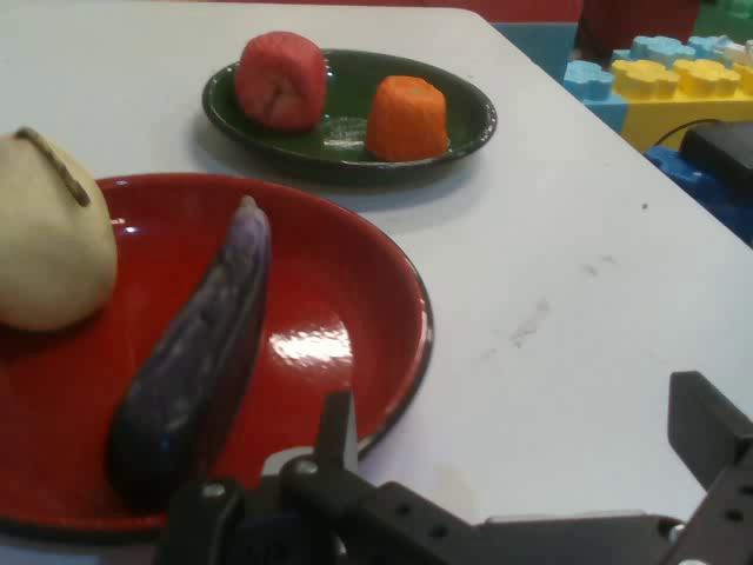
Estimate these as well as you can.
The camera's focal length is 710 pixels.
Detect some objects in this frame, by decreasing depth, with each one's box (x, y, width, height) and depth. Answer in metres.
- blue toy block: [612, 35, 85, 33]; 1.548 m
- yellow toy block: [612, 60, 141, 92]; 1.413 m
- blue toy block: [562, 61, 65, 73]; 1.345 m
- blue toy block: [646, 146, 107, 99]; 1.059 m
- black plastic object: [680, 121, 73, 81]; 1.034 m
- green oval plate: [202, 49, 295, 135]; 0.537 m
- red apple: [234, 32, 93, 99]; 0.526 m
- orange carrot piece: [366, 75, 82, 86]; 0.508 m
- red plate: [0, 174, 432, 367]; 0.377 m
- pale yellow pear: [0, 128, 116, 203]; 0.313 m
- black plastic object: [106, 197, 165, 313]; 0.262 m

